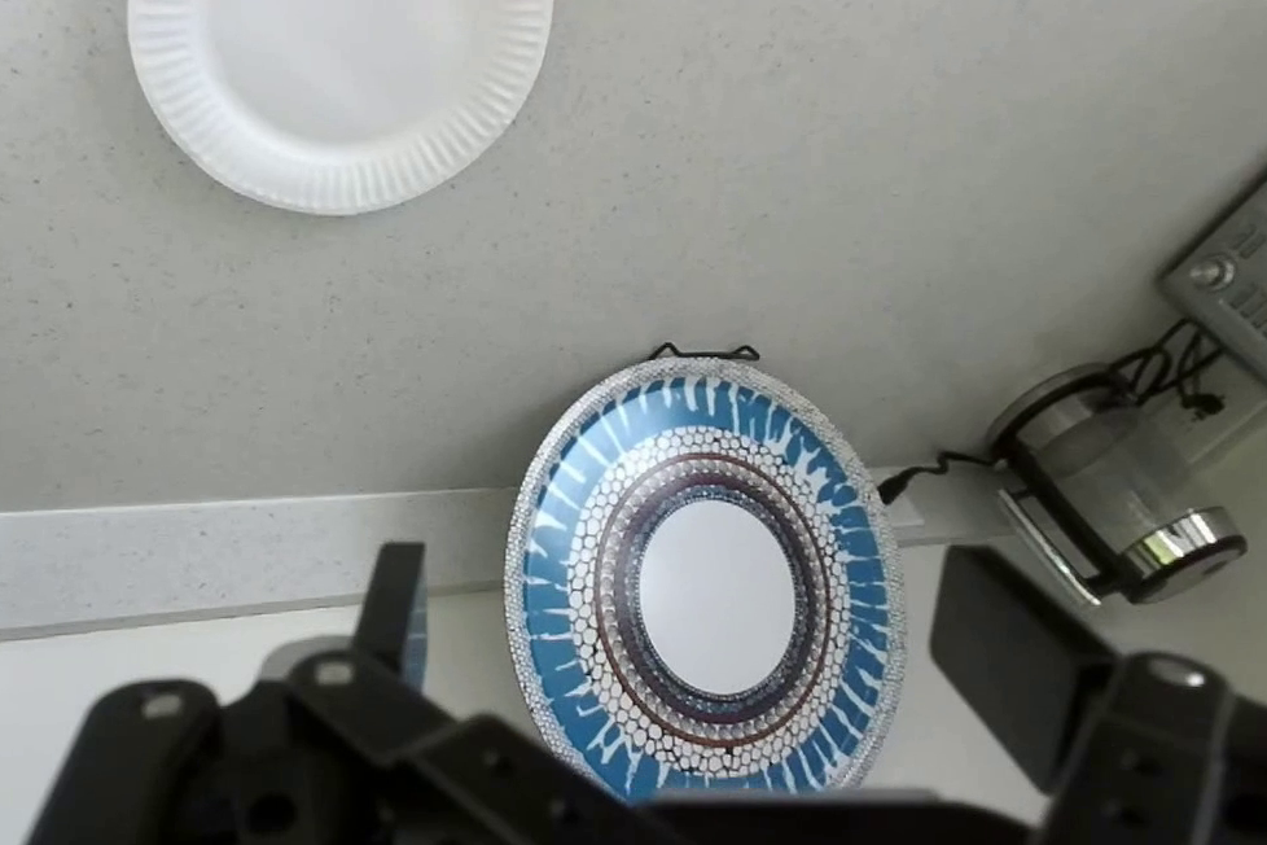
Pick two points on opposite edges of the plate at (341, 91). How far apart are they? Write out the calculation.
Actual span ≈ 20.9 cm
Edge pixels: (152, 108), (521, 108)
Span in the image = 521 − 152 = 369 px
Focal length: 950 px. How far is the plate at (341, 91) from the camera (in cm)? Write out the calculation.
Depth = focal length × actual span ÷ span in the image = 950 × 20.9 ÷ 369 = 53.8 cm
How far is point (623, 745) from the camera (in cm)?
75.2
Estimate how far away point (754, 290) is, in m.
0.797
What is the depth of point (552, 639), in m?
0.737
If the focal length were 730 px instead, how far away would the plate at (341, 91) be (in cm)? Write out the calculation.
Depth = focal length × actual span ÷ span in the image = 730 × 20.9 ÷ 369 = 41.3 cm
